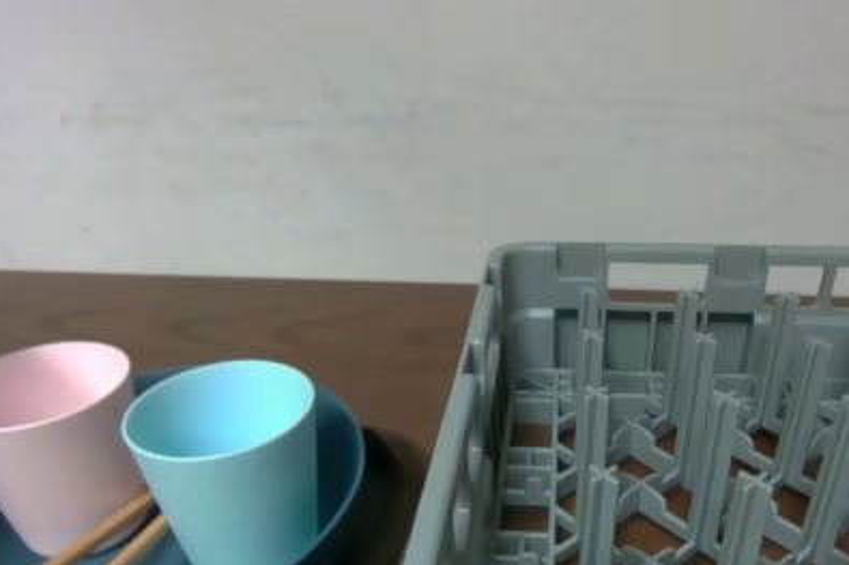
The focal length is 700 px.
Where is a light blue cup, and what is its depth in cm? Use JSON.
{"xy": [218, 428], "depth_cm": 31.6}
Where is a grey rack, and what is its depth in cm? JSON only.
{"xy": [605, 529], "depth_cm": 25.4}
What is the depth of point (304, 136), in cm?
57.1
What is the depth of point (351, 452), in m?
0.33
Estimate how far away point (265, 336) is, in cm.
54.1
